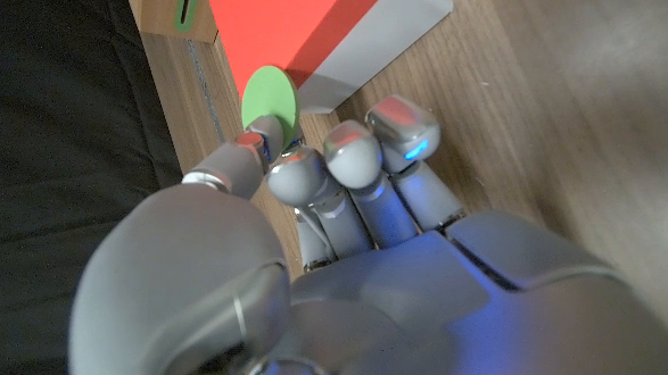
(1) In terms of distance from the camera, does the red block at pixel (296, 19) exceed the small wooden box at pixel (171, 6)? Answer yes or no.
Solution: no
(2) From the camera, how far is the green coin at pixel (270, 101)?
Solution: 13 centimeters
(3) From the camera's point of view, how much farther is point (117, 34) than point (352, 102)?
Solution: 39 centimeters
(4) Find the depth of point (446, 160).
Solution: 16 centimeters
